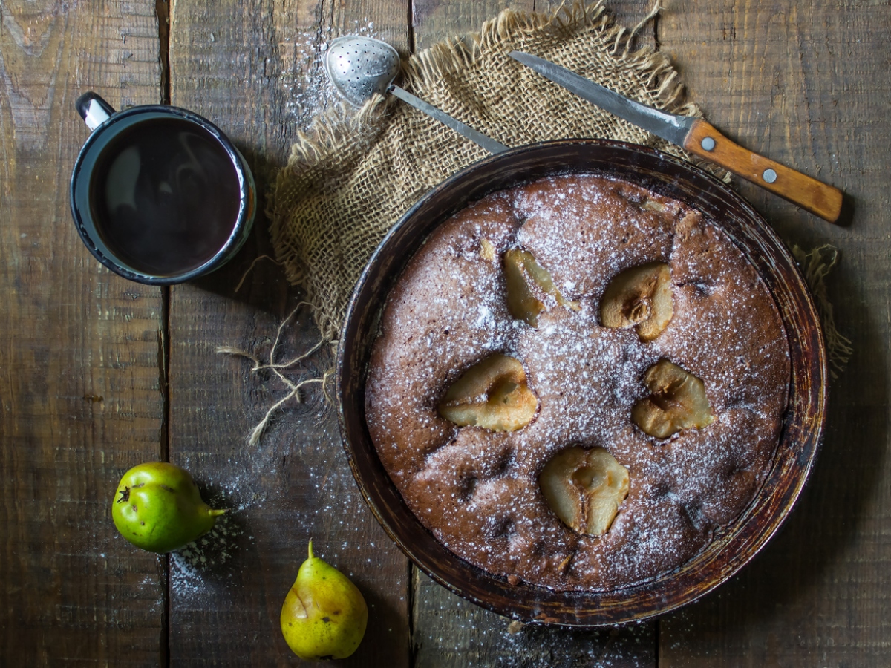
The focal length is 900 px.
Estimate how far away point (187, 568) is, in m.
0.524
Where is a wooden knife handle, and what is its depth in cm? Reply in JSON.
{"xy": [763, 172], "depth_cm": 47.7}
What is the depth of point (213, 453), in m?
0.523
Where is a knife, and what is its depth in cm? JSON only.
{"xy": [699, 142], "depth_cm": 47.6}
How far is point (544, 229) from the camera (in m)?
0.447
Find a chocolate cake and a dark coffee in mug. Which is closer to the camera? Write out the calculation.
Chocolate cake: at (579, 384), depth ~ 43.3 cm
Dark coffee in mug: at (159, 192), depth ~ 48.4 cm
Comparison: 43.3 < 48.4
Answer: chocolate cake
